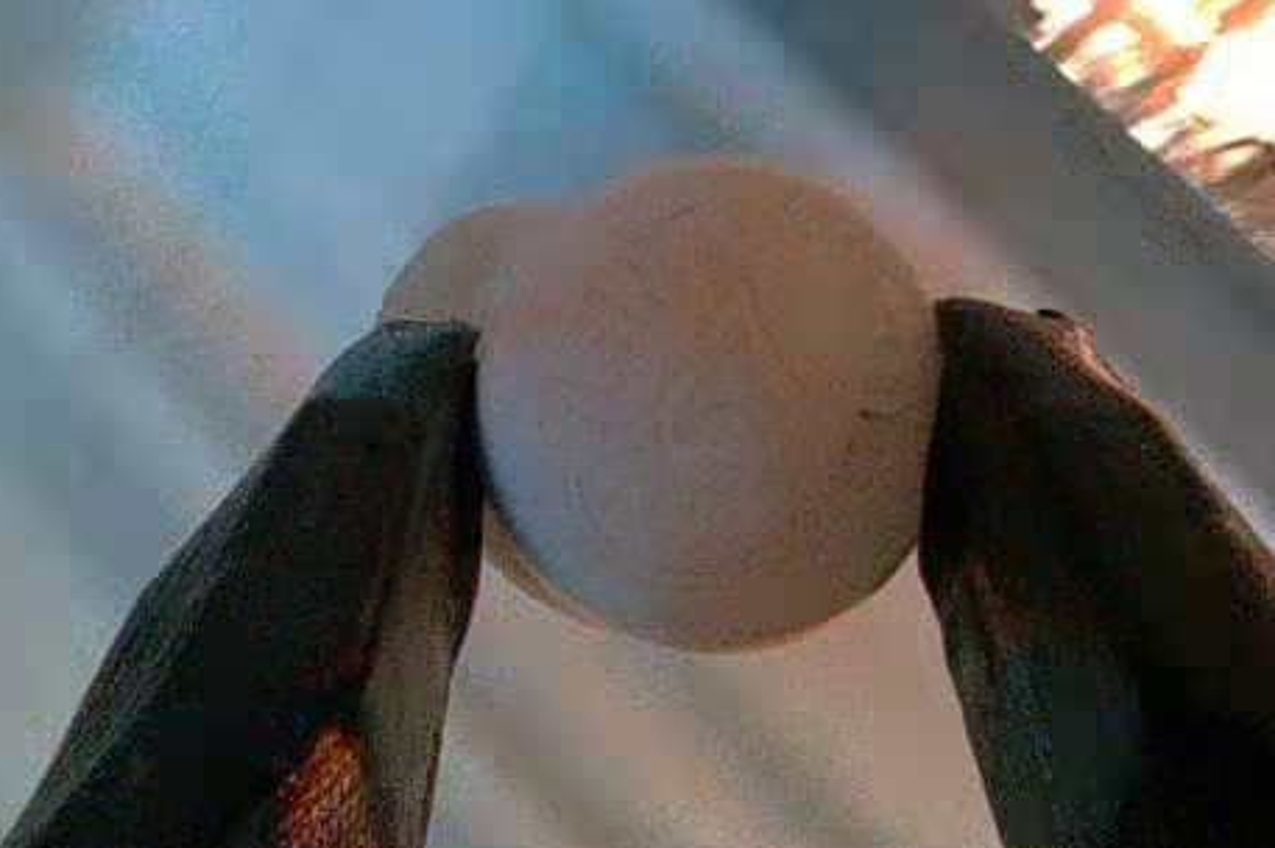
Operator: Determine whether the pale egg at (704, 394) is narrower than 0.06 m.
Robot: yes
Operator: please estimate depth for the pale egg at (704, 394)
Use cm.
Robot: approximately 8.4 cm
